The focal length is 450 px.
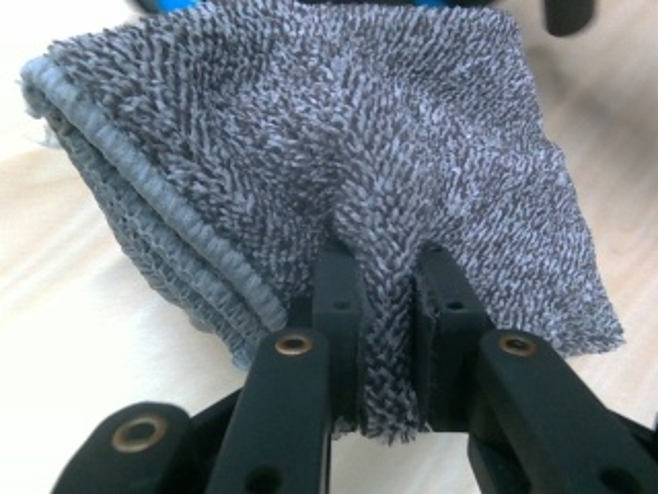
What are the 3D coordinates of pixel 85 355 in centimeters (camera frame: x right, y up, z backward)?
(-7.7, -3.4, -14.1)

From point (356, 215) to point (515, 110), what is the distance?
5.8 centimetres

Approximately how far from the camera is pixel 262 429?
0.052 m

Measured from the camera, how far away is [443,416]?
7.4 cm

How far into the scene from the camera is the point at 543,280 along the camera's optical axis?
0.333ft

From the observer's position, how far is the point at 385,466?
0.475ft

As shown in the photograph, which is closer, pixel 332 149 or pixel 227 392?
pixel 332 149

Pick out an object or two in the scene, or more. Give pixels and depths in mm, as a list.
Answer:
- grey terry cloth (334, 134): 86 mm

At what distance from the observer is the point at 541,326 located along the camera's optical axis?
0.100m

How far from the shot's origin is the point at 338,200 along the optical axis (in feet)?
0.278

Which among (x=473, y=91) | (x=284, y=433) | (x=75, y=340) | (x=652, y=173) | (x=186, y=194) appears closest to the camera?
(x=284, y=433)

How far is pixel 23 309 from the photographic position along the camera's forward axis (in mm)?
143

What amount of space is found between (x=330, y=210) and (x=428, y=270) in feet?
0.071

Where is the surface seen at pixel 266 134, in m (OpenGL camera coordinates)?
(-0.012, 0.021, -0.083)

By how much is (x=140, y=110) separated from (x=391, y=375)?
64 mm

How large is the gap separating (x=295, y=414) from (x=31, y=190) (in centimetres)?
14.9

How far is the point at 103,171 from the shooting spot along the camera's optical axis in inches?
3.17

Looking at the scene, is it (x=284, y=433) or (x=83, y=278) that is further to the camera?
(x=83, y=278)
